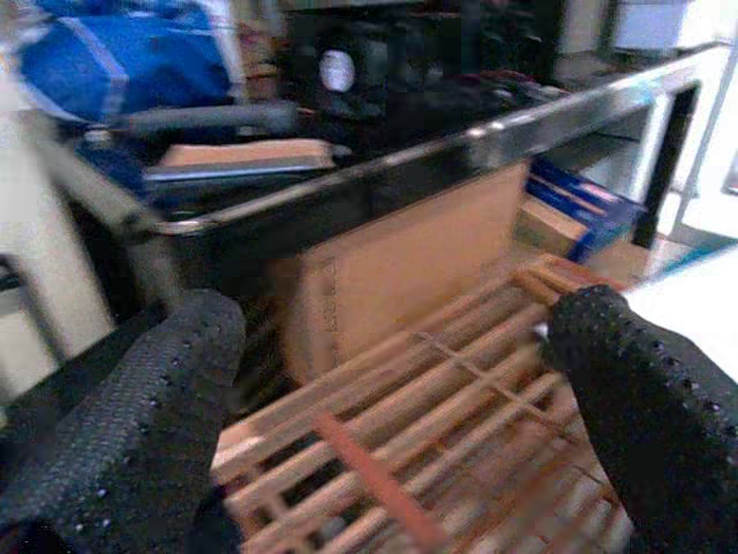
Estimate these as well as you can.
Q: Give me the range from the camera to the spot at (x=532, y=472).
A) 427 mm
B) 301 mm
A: A) 427 mm
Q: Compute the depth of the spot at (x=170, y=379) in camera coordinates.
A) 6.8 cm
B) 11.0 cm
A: A) 6.8 cm
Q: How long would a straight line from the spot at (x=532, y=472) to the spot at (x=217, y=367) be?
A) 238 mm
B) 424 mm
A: B) 424 mm
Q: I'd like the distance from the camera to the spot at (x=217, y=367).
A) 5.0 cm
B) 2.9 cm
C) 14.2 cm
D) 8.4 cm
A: D) 8.4 cm
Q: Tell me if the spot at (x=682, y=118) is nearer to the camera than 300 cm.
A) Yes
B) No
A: A) Yes
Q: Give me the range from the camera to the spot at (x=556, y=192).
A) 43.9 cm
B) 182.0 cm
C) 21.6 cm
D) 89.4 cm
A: D) 89.4 cm
